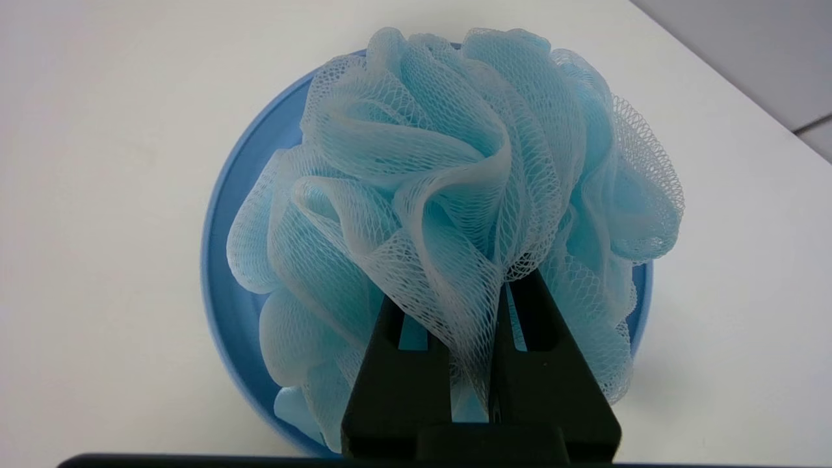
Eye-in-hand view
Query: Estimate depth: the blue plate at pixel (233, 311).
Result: approx. 18.8 cm
